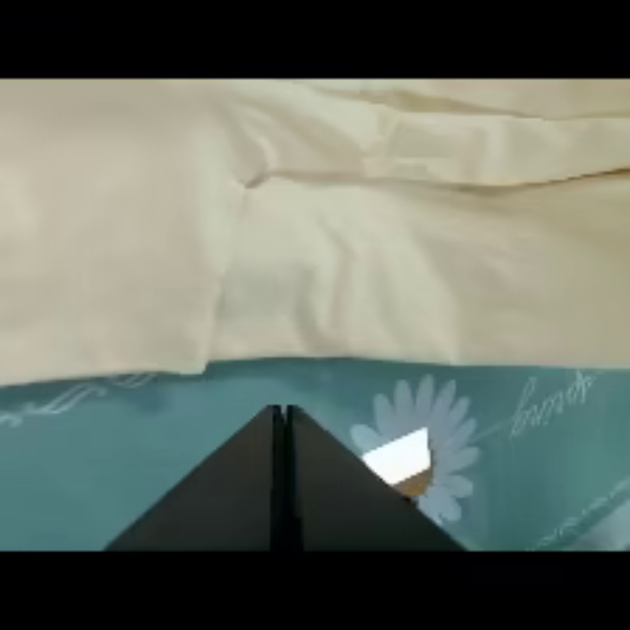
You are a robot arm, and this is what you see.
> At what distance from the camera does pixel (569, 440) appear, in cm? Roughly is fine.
about 50 centimetres
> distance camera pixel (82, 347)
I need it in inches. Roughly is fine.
about 11 inches
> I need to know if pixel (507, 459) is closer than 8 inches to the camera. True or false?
false
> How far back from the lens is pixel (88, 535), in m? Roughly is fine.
about 0.29 metres
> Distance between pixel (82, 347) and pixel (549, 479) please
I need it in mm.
about 362 millimetres
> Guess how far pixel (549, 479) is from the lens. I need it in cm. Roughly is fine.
about 49 centimetres
